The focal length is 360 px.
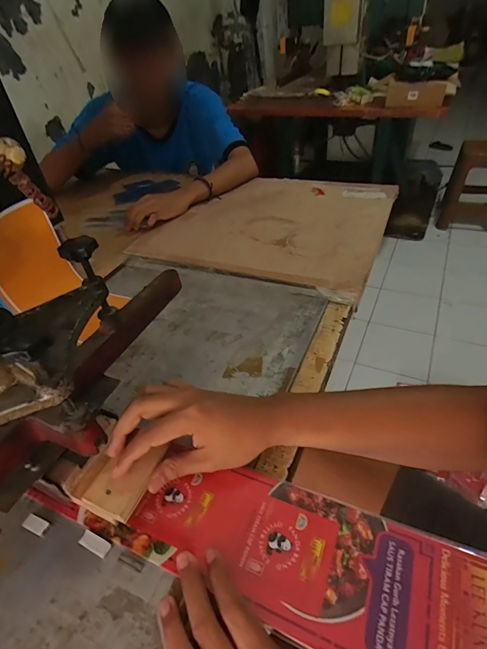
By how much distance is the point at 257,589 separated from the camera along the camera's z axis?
0.950ft

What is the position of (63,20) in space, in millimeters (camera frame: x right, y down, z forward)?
(-852, -1441, 1717)

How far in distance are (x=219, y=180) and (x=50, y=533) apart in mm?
947

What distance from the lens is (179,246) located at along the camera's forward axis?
2.406ft

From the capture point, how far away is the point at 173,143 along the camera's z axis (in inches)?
46.86

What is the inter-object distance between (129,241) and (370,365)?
1234 millimetres

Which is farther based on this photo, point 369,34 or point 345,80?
point 345,80

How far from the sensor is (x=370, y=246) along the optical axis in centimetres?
67.6

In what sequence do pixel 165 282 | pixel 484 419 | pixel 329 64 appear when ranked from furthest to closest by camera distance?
pixel 329 64, pixel 165 282, pixel 484 419

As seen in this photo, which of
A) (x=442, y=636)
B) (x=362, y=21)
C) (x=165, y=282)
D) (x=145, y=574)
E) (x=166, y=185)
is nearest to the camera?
(x=442, y=636)

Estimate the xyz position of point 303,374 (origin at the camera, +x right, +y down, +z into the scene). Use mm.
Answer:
(76, 64, 462)

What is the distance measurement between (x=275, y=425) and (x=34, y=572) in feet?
0.816

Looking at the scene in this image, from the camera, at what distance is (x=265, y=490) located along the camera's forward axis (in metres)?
0.348

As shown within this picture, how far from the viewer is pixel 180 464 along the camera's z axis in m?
0.345

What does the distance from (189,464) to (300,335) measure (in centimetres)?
24.5

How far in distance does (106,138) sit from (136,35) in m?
0.285

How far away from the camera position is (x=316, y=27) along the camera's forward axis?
7.295 ft

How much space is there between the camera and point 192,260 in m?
0.699

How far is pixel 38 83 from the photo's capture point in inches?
65.66

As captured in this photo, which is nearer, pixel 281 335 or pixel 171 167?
pixel 281 335

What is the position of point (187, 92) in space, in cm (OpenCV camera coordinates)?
(-16.3, -68.1, 106.5)

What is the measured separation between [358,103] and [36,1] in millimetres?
1650

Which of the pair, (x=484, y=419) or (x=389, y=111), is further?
(x=389, y=111)
